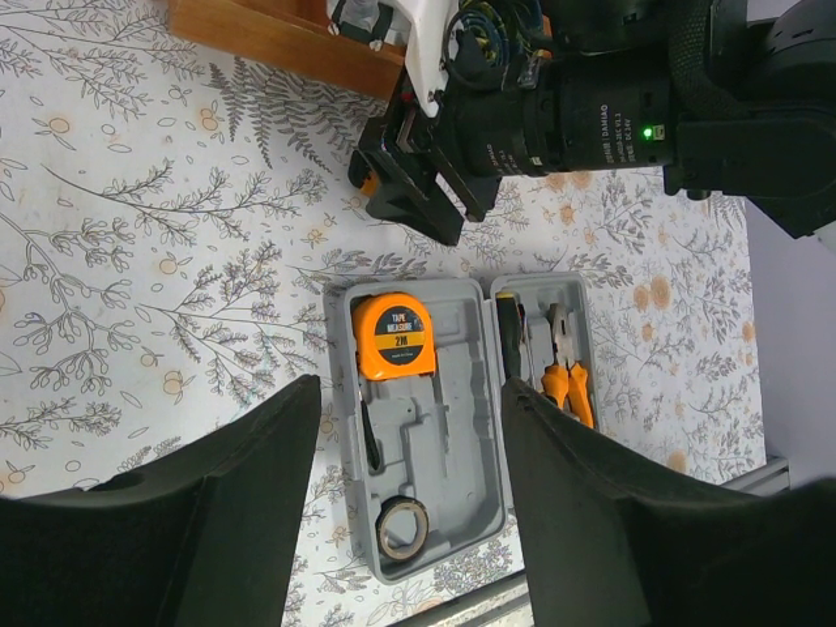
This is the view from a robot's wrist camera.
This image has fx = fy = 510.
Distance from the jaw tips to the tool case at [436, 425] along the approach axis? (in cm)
Roughly 9.9cm.
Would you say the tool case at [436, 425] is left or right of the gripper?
Right.
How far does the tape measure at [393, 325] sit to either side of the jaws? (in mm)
Left by 14mm.
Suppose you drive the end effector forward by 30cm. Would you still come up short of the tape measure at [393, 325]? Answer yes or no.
No.
